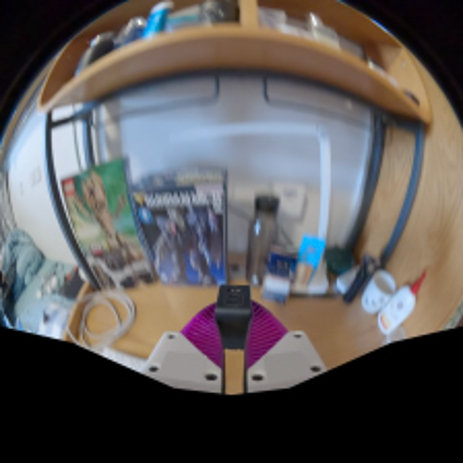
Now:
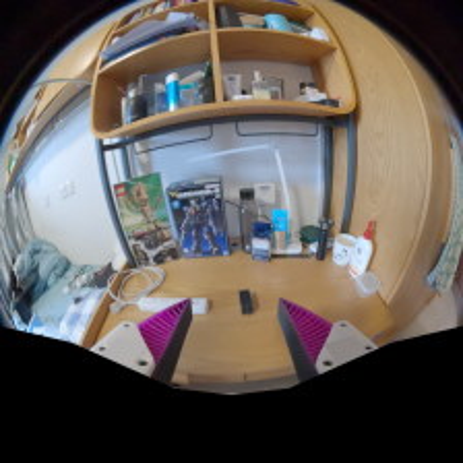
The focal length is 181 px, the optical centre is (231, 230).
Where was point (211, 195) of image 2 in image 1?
[206, 205]
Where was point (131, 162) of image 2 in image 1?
[95, 138]
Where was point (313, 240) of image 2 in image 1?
[340, 272]
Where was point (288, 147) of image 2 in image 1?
[329, 137]
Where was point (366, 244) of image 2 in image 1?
[409, 299]
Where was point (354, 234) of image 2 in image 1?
[394, 275]
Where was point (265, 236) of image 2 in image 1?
[286, 275]
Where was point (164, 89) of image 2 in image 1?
[144, 24]
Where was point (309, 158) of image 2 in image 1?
[352, 157]
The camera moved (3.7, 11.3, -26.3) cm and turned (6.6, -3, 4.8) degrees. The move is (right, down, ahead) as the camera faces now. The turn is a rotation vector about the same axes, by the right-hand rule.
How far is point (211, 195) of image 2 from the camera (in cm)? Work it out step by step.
Match in image 1: (206, 205)
Lens distortion: small
Corrected for the turn = (206, 205) rotated by (-6.6, 3, -4.8) degrees = (215, 228)
Parallax in y = 228 - 195 = 33 px
Pixels from centre = 228 - 230 = -2 px
Depth = (focal length · move down - pixels from centre · move ahead) / parallax = (181 · 11.3 - (-2) · (-26.3)) / 33 = (2045.3 - 52.6) / 33 = 1992.7 / 33 = 60.4 cm
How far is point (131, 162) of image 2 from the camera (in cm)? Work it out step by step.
Match in image 1: (95, 138)
Lens distortion: too large to triangulate
Depth ≈ 69.4 cm
